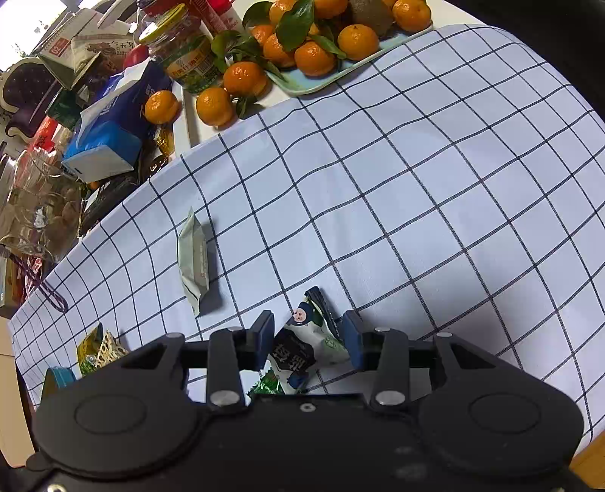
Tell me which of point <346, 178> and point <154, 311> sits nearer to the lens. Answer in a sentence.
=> Weighing point <346, 178> against point <154, 311> for camera distance, the nearer is point <346, 178>.
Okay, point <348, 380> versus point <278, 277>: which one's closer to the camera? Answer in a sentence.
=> The nearer to the camera, of point <348, 380> and point <278, 277>, is point <348, 380>.
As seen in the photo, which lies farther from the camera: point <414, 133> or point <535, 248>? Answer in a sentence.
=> Between point <414, 133> and point <535, 248>, the more distant from the lens is point <414, 133>.
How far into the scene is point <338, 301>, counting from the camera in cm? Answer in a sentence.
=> From the lens, point <338, 301> is about 18.2 centimeters away.
